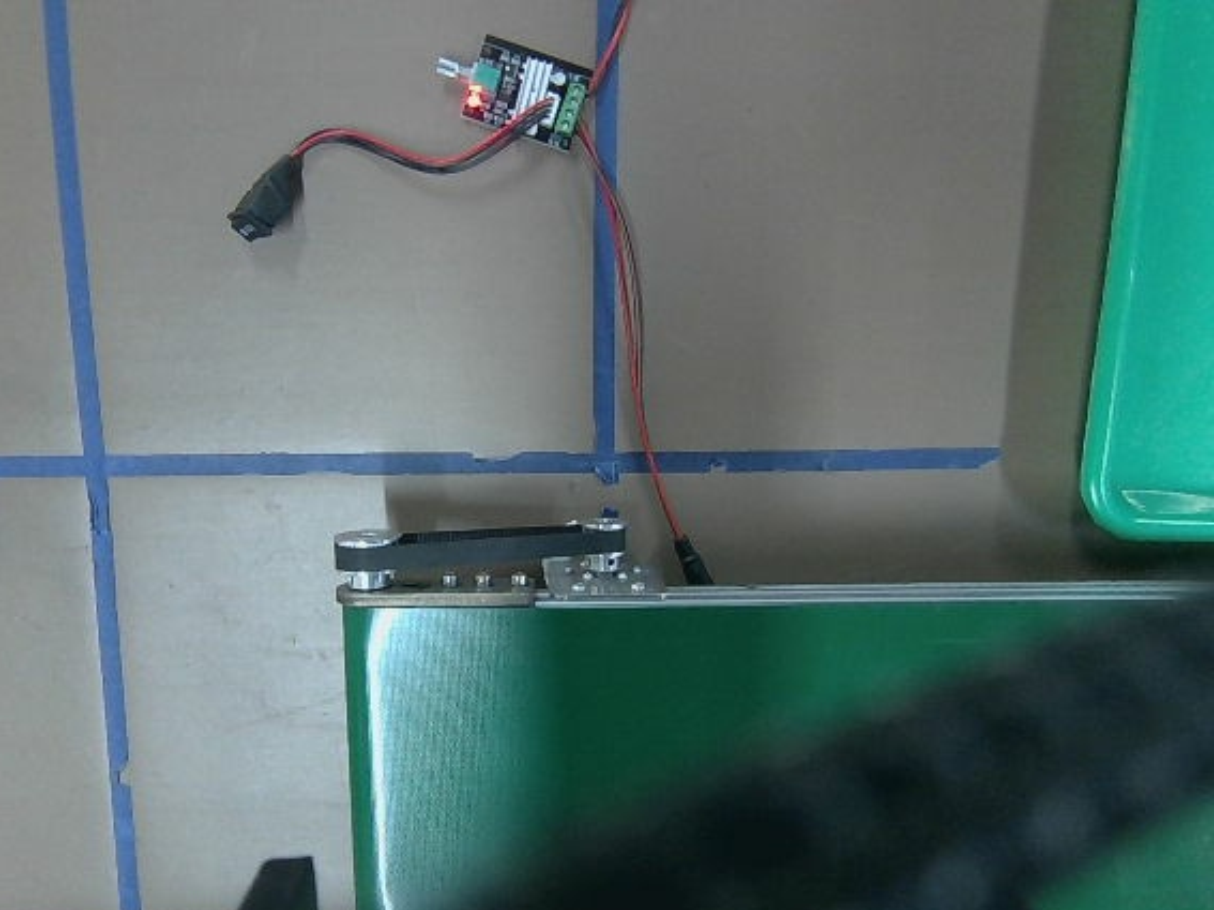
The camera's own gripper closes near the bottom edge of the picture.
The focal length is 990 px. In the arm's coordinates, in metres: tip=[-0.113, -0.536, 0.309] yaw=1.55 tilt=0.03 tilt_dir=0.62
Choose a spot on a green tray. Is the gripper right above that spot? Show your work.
Green tray: pixel (1150, 429)
Spot straight below the gripper: (556, 566)
Error right in the picture ≈ 0.279 m
Error up in the picture ≈ 0.050 m
Picture right, in the arm's axes = (cos(yaw), sin(yaw)) = (cos(1.55), sin(1.55)) = (0.021, 1.000)
Picture up, in the arm's axes = (-sin(yaw), cos(yaw)) = (-1.000, 0.021)
Move = error right × picture right + error up × picture up = 0.279 × (0.021, 1.000) + 0.050 × (-1.000, 0.021) = (-0.044, 0.280) m
New position = tip + move = (-0.113, -0.536) + (-0.044, 0.280) = (-0.157, -0.256) m
Distance to move = √((-0.044)² + 0.280²) = 0.283 m
Lined up (within 0.02 m)? 0.283 ≥ 0.02, so no
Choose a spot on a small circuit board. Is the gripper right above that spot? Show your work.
Small circuit board: pixel (517, 76)
Spot straight below the gripper: (556, 566)
Error right in the picture ≈ -0.011 m
Error up in the picture ≈ 0.209 m
Picture right, in the arm's axes = (cos(yaw), sin(yaw)) = (cos(1.55), sin(1.55)) = (0.021, 1.000)
Picture up, in the arm's axes = (-sin(yaw), cos(yaw)) = (-1.000, 0.021)
Move = error right × picture right + error up × picture up = -0.011 × (0.021, 1.000) + 0.209 × (-1.000, 0.021) = (-0.209, -0.007) m
New position = tip + move = (-0.113, -0.536) + (-0.209, -0.007) = (-0.322, -0.543) m
Distance to move = √((-0.209)² + (-0.007)²) = 0.209 m
Lined up (within 0.02 m)? 0.209 ≥ 0.02, so no
